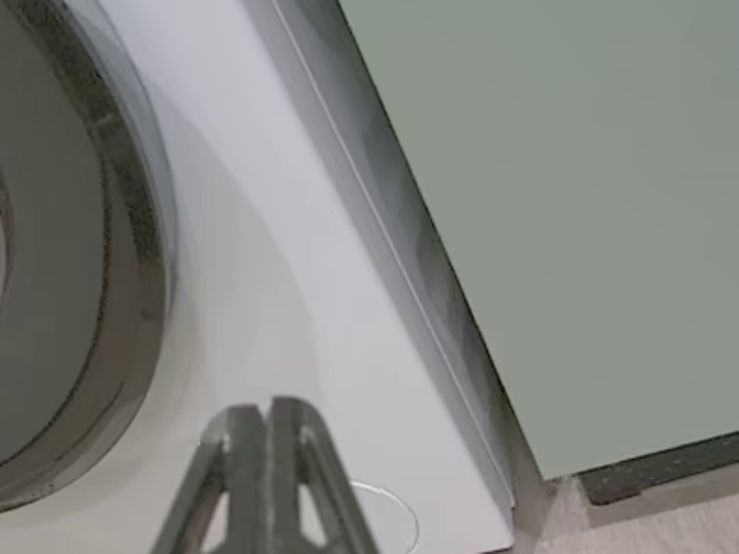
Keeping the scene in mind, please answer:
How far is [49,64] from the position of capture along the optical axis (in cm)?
41.1

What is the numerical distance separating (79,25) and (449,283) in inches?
11.14

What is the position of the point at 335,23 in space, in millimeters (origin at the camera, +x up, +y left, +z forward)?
(135, 19, 494)

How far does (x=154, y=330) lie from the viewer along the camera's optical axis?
0.497 m

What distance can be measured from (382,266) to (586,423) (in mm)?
182

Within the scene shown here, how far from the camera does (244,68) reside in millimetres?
448

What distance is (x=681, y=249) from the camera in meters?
0.527

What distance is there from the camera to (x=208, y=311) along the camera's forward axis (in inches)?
21.20

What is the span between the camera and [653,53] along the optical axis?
45.9cm

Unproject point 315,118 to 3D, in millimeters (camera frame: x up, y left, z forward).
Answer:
(81, 29, 475)

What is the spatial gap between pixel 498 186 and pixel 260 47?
14.8cm

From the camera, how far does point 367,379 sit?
0.572 meters

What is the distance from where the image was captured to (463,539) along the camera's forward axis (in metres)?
0.668

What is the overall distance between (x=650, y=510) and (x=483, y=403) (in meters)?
0.161

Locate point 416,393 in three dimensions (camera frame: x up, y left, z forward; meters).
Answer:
(-0.075, -0.027, 0.582)

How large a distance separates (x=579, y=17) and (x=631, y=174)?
3.71 inches

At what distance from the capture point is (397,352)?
560 millimetres
